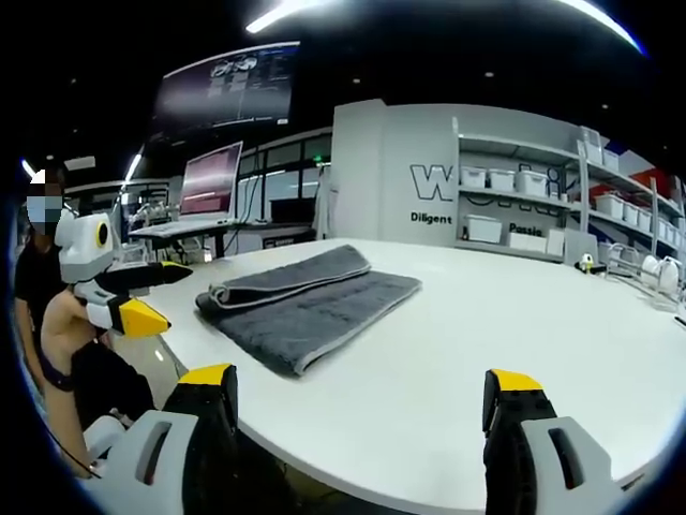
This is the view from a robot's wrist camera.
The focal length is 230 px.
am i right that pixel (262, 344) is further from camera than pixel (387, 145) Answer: no
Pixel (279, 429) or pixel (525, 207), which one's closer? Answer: pixel (279, 429)
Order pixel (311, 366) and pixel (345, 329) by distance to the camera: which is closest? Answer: pixel (311, 366)
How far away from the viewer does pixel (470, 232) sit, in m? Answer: 2.217 m
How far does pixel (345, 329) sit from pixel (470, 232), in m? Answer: 2.369 m
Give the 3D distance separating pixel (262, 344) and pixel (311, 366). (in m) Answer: 0.057 m
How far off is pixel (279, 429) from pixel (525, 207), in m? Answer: 3.109 m
